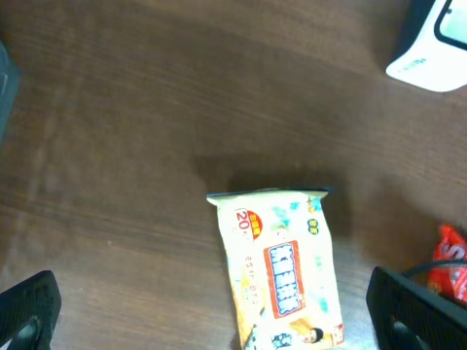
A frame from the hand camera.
Suppose wrapping paper unrolled sideways across the frame reached the white scanner first and the packet at x=274, y=229 second. Which edge, left or right, did it start at?
Right
Should a gripper that must stay clear of the white scanner avoid moving left from the packet at x=274, y=229, as seen by the camera?
No
